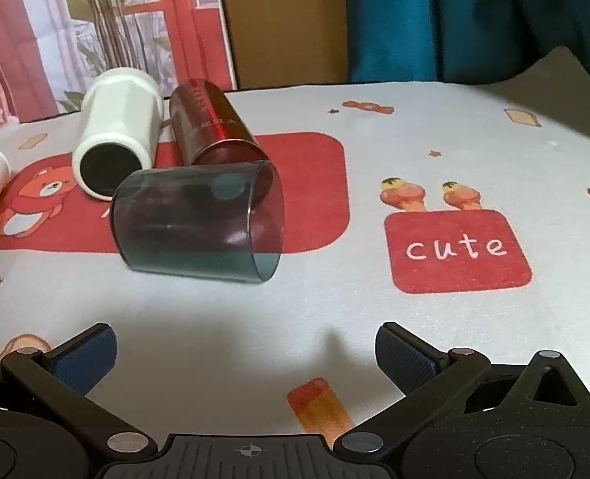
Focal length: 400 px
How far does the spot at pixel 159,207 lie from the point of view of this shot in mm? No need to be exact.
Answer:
212 mm
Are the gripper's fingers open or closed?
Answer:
The gripper is open, with a wide gap between its fingers.
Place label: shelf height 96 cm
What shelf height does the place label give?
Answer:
96 cm
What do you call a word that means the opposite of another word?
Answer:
An antonym
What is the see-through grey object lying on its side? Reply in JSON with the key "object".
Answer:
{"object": "cup"}
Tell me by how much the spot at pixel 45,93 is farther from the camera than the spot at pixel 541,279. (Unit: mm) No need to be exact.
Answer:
459 mm
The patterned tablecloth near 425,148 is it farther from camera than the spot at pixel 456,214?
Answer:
yes
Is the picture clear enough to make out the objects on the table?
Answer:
Yes, the objects on the table are clear enough to make out.
